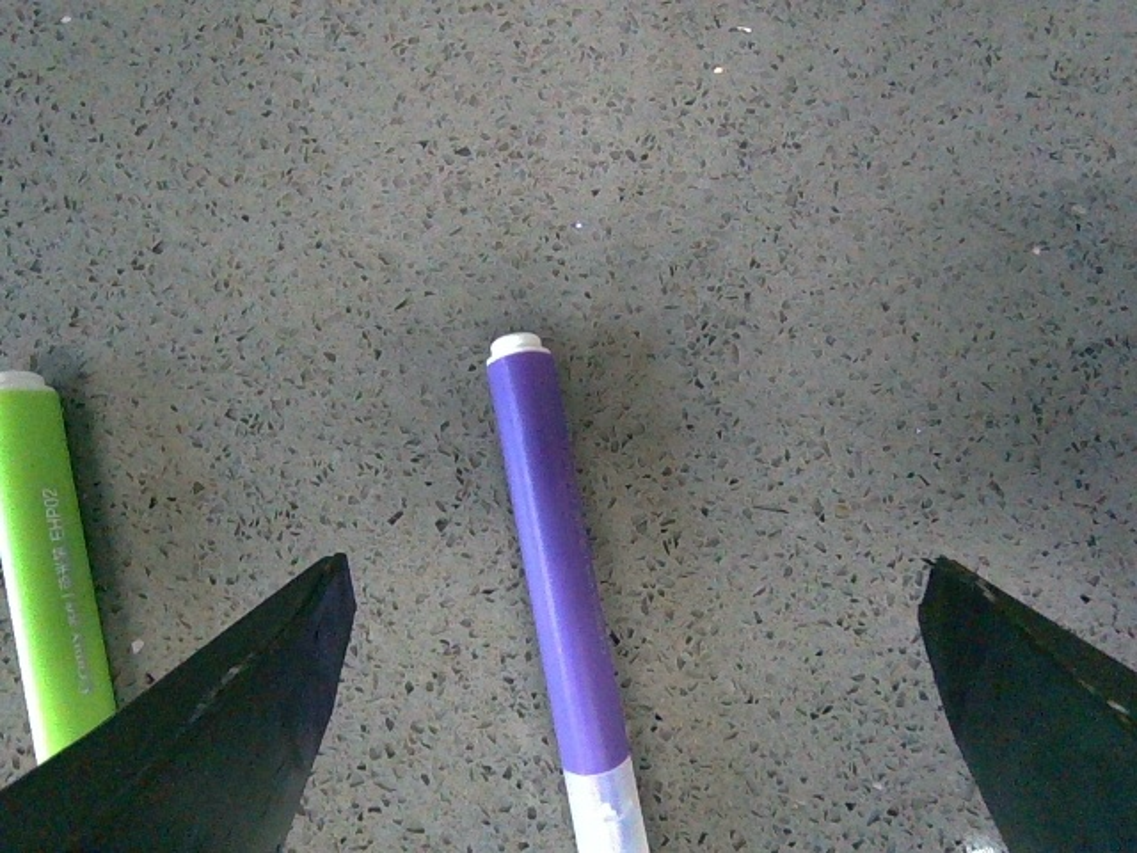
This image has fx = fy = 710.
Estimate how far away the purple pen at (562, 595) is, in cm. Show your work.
Real size ≈ 1.4 cm
Endpoints: (531, 602), (596, 589)
Apparent size = √((596 - 531)² + (602 - 589)²) = 66 px
Depth = focal length × real size / apparent size = 710 × 1.4 / 66 = 15.1 cm
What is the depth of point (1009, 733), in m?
0.08
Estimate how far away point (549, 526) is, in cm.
15.6
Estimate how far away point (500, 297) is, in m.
0.17
